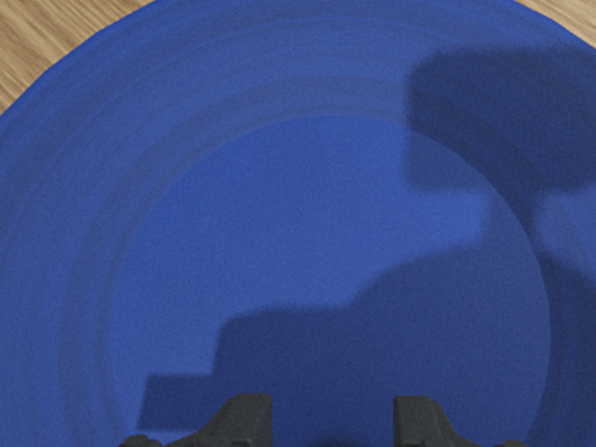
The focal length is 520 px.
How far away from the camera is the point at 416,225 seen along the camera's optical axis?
0.161 meters

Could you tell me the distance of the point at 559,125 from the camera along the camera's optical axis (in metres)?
0.155

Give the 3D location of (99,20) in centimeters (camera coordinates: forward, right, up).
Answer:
(20.3, -7.4, 7.7)

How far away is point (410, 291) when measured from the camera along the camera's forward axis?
154mm

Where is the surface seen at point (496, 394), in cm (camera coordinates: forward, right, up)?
(14.3, 5.6, -4.8)

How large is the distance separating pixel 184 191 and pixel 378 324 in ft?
0.247

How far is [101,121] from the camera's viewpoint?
0.171m

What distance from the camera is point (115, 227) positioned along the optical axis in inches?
6.64

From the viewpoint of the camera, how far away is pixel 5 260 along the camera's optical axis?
15.9 cm

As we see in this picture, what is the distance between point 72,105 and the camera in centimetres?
17.0

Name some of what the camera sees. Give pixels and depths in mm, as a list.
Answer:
- plate (335,264): 159 mm

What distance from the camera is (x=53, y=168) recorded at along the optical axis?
167 mm
